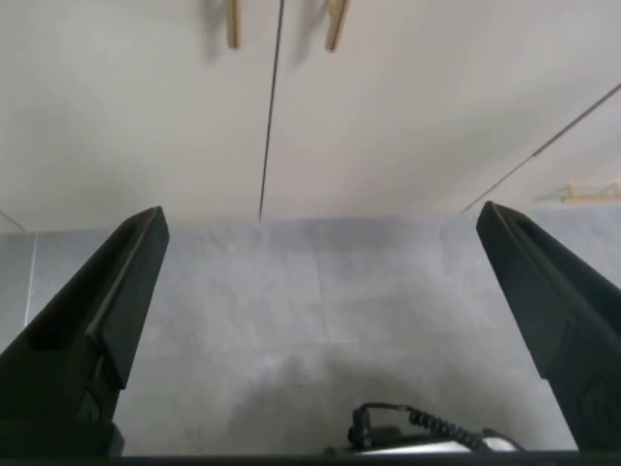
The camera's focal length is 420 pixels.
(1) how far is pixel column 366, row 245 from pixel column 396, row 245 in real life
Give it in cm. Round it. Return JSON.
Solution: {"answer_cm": 6}
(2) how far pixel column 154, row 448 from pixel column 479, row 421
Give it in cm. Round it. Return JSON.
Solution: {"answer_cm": 60}
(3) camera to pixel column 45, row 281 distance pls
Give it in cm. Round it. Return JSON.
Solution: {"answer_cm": 73}
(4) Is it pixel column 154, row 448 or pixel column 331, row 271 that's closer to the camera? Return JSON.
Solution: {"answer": "pixel column 154, row 448"}
